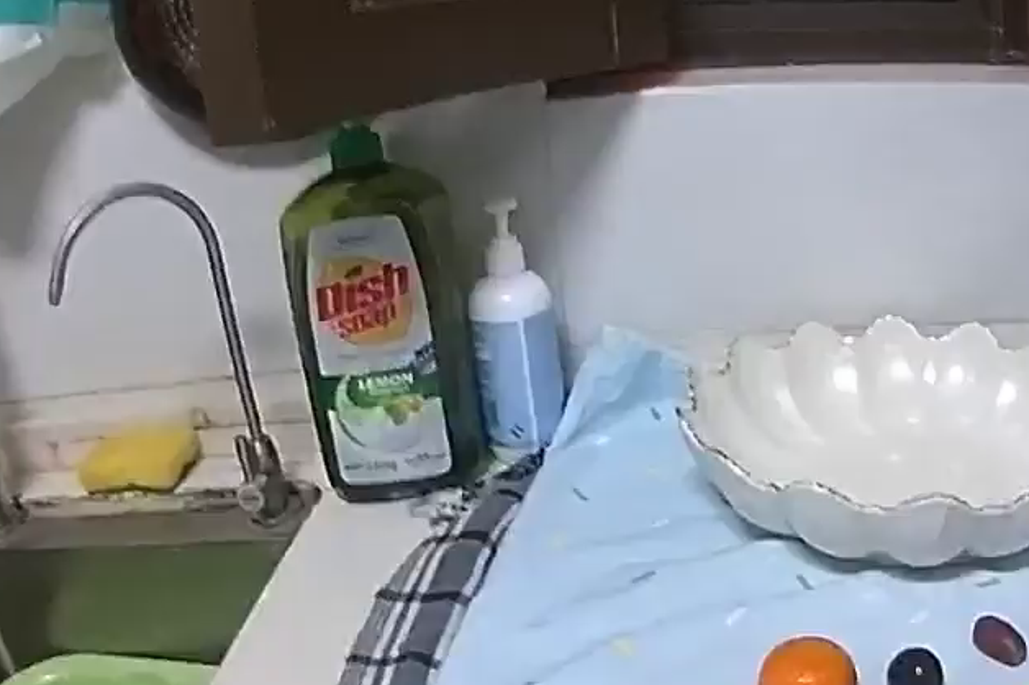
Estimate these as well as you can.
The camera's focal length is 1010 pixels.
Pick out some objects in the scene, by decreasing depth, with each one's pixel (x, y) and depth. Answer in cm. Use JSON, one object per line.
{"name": "yellow sponge", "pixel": [158, 458], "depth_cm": 73.7}
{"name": "white pump bottle", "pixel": [515, 333], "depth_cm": 67.3}
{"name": "green dish soap bottle", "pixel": [379, 310], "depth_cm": 62.2}

